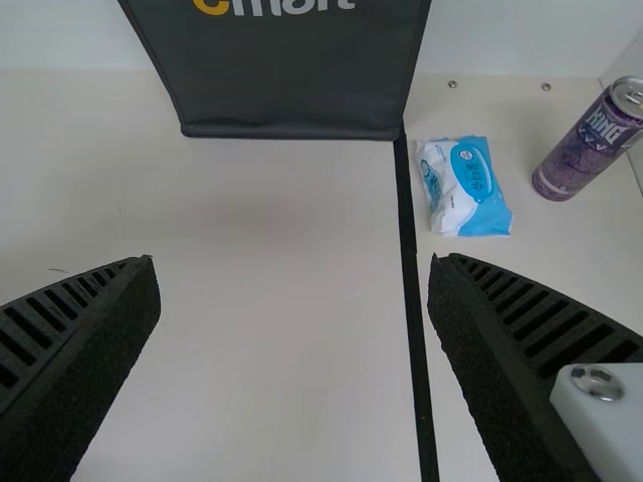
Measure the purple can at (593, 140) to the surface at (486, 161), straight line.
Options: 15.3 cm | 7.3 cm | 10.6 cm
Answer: 10.6 cm
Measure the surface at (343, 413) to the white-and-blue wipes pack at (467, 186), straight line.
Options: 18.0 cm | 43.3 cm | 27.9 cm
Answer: 27.9 cm
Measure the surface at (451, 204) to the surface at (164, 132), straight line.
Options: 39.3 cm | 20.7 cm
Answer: 39.3 cm
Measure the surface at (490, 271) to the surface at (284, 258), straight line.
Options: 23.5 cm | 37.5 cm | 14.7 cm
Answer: 37.5 cm
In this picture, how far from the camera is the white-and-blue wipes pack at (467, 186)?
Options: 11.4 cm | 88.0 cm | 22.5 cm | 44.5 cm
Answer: 44.5 cm
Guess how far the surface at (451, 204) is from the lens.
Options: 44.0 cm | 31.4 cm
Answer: 44.0 cm
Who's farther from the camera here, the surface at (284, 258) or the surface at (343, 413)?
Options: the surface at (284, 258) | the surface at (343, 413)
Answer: the surface at (284, 258)
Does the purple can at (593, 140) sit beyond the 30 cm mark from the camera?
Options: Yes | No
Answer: Yes
